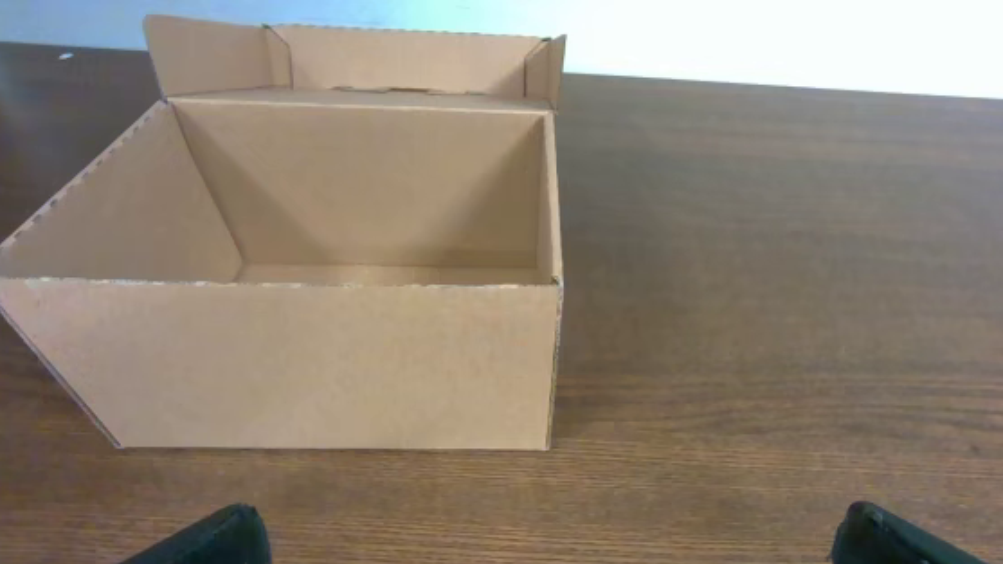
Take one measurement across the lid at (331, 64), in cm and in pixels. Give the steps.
Actual span ~ 23.4 cm
Endpoints: (152, 55), (560, 77)
Span in pixels = sqrt((560 - 152)**2 + (77 - 55)**2) = 409 px
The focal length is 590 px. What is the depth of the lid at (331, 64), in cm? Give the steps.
Depth = focal length * actual span / span in pixels = 590 * 23.4 / 409 = 33.8 cm
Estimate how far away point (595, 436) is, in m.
0.275
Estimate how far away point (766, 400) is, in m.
0.299
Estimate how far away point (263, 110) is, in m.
0.297
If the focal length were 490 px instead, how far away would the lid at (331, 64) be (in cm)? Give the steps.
Depth = focal length * actual span / span in pixels = 490 * 23.4 / 409 = 28.0 cm
